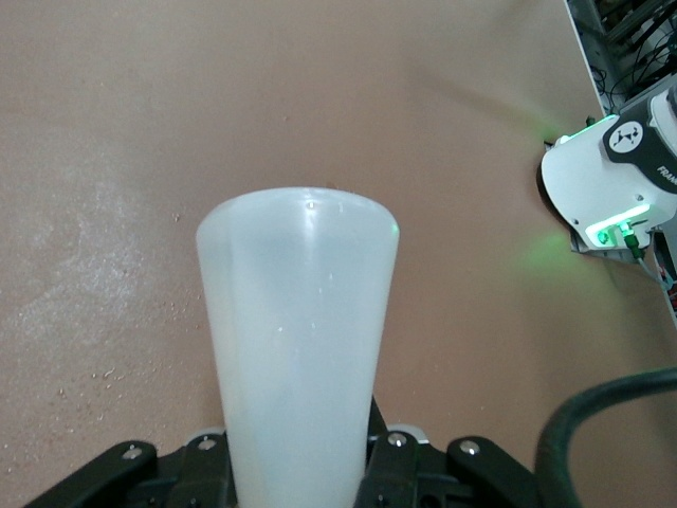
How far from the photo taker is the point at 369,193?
0.435 m

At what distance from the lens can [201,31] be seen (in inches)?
16.29

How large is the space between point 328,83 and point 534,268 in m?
0.337

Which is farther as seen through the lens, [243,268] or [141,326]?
[141,326]

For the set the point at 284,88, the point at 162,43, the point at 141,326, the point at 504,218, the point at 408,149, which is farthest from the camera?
the point at 504,218

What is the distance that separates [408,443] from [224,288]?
7.0 cm

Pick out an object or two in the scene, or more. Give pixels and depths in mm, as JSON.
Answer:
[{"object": "sauce", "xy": [299, 339], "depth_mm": 117}]

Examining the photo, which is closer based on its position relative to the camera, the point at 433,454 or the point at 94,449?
the point at 433,454

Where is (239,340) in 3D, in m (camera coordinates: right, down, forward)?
(-0.030, 0.025, 0.121)

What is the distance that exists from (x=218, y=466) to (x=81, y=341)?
220 mm

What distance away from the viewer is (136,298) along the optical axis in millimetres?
298

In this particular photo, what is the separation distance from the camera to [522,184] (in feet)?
1.854

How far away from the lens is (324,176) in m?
0.416

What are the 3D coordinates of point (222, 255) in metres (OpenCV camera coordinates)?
(-0.036, 0.000, 0.126)

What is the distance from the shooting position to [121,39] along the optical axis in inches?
14.56

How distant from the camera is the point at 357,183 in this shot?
0.432 metres

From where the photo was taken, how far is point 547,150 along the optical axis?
0.617 meters

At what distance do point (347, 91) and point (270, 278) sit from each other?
16.18 inches
